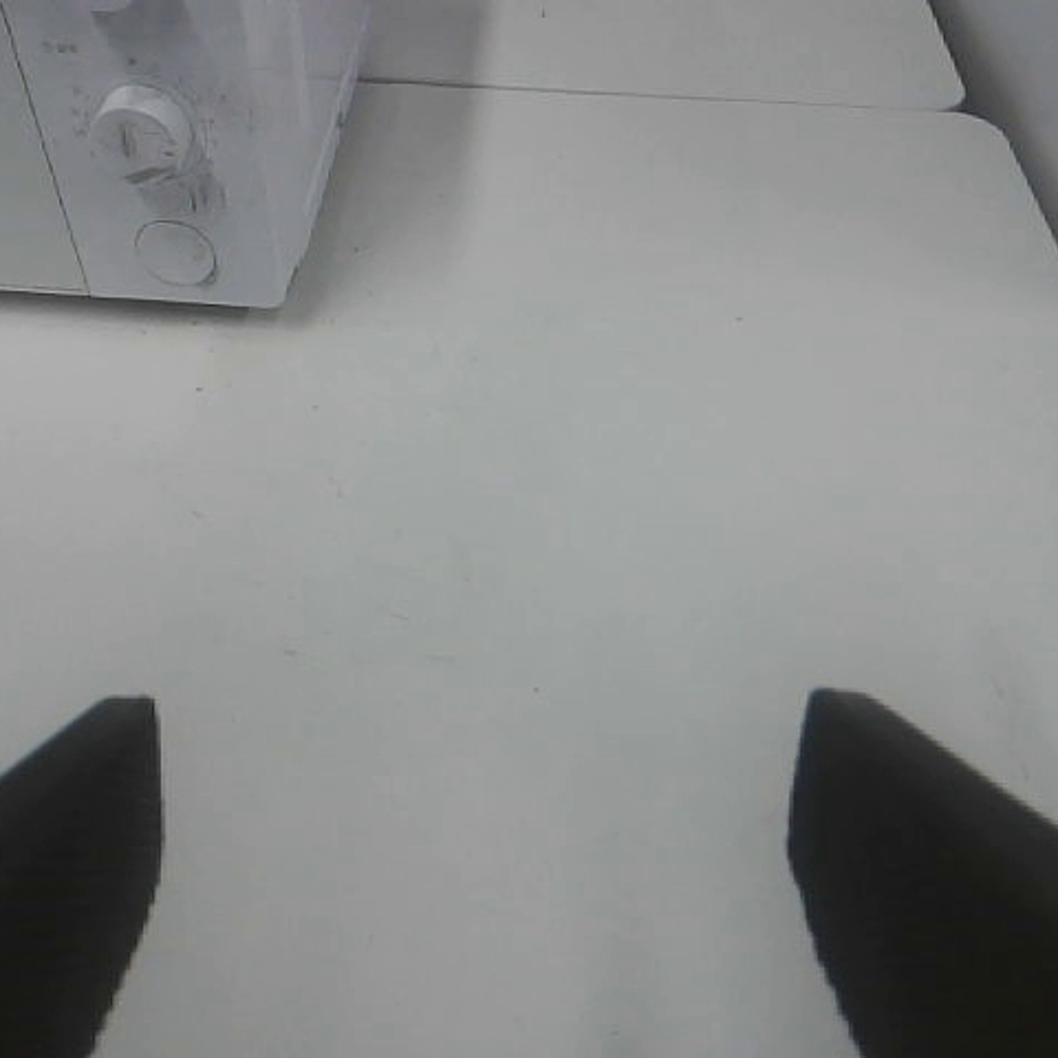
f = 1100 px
the round button at column 173, row 247 how wide
Answer: approximately 3.6 cm
